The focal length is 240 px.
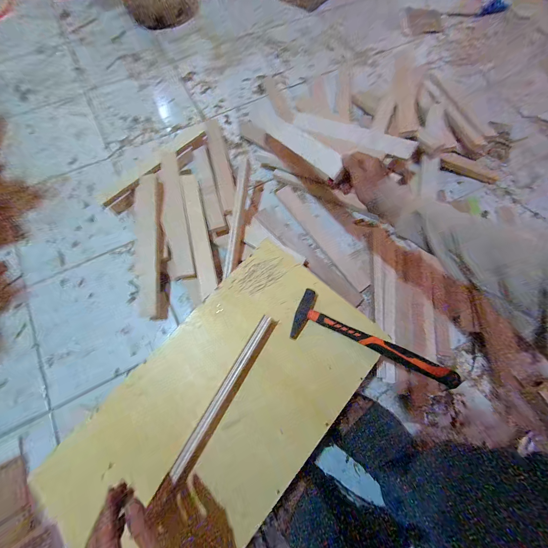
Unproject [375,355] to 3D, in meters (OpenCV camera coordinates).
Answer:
(0.174, 0.139, 0.416)

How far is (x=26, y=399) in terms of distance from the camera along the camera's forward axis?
505 millimetres

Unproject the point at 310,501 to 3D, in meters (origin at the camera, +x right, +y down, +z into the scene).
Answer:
(0.071, 0.440, 0.469)

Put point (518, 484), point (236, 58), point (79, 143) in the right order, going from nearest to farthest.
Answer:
1. point (518, 484)
2. point (79, 143)
3. point (236, 58)

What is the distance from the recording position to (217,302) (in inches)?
17.69

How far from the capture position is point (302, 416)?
394mm

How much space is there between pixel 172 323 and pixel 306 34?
106.7 centimetres

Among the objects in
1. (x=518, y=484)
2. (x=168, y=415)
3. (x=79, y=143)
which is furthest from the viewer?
(x=79, y=143)

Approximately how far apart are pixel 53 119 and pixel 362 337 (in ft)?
3.592

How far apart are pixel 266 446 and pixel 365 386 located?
0.254 metres

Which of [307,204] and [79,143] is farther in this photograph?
[79,143]

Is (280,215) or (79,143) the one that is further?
(79,143)

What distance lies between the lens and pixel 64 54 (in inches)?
34.33

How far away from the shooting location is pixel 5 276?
1.987 feet

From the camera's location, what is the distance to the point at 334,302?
1.446 feet

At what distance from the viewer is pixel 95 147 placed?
0.735 metres

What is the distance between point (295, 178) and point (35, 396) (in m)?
0.781

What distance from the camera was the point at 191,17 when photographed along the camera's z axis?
2.911 feet

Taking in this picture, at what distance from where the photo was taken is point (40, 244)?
0.624 m

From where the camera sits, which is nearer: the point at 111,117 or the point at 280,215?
the point at 280,215

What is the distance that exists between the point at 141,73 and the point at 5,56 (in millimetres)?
518

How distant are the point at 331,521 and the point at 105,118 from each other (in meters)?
1.198

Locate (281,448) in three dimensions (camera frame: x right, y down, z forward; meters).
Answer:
(0.011, 0.272, 0.379)
